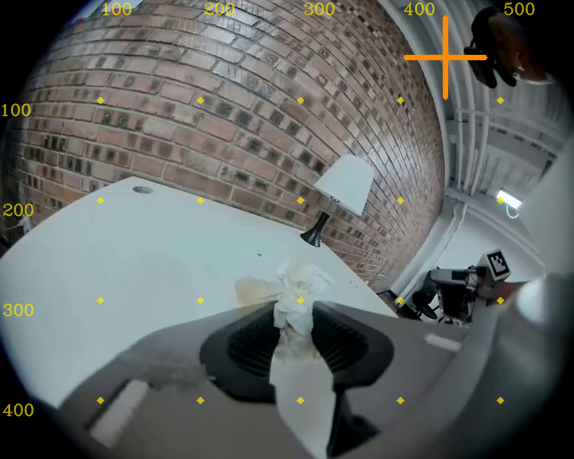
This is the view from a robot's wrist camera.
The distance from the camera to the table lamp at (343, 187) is 41.2cm.
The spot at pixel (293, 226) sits 63.1cm from the camera.
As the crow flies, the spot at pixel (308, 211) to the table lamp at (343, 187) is 23.4cm.
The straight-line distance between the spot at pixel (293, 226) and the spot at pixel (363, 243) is 67.1cm.
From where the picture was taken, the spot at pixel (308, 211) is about 62.3cm away.
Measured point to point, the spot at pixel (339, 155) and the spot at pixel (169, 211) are 64.8cm apart.
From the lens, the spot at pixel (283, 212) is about 57.5cm away.
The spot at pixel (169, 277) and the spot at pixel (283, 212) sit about 47.9cm from each other.
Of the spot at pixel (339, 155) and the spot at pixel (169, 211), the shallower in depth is the spot at pixel (169, 211).
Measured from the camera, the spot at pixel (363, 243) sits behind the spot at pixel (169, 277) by 85.3cm.
